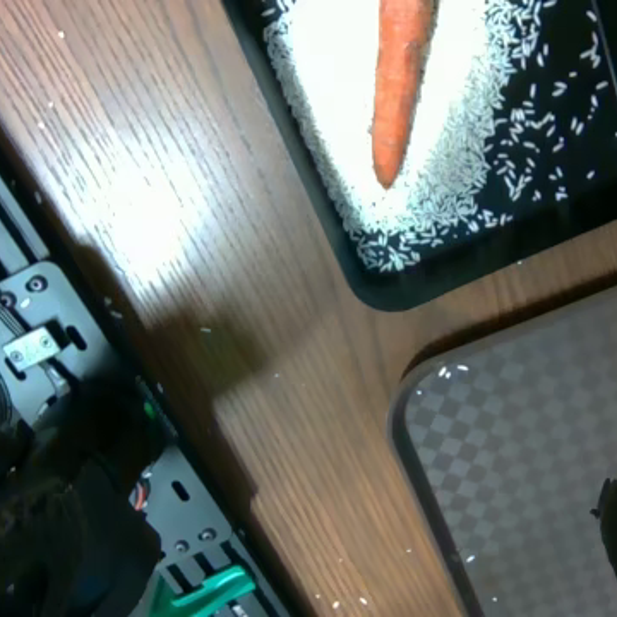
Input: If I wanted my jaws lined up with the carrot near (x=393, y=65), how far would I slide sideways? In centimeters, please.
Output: right: 2.7
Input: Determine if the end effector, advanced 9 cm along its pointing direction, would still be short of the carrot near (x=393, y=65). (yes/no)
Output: Yes
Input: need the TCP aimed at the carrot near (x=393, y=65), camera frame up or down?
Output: up
